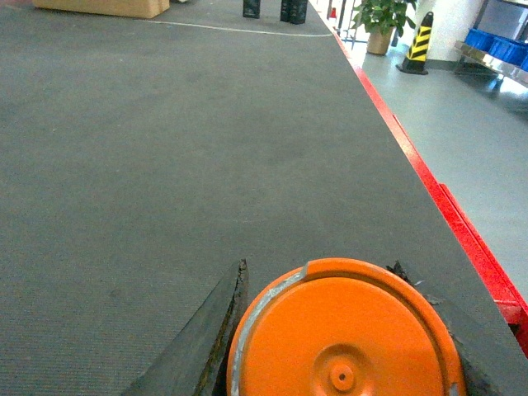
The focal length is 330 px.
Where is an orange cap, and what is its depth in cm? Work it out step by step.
Position in the image: (342, 334)
Opposite edges: (238, 326), (445, 326)
Size in the image = 445 − 238 = 207 px
Actual size ≈ 4.2 cm
Depth = focal length × actual size / size in the image = 330 × 4.2 / 207 = 6.7 cm
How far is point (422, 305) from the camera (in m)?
0.07
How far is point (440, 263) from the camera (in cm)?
38.7
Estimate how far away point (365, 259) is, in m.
0.38
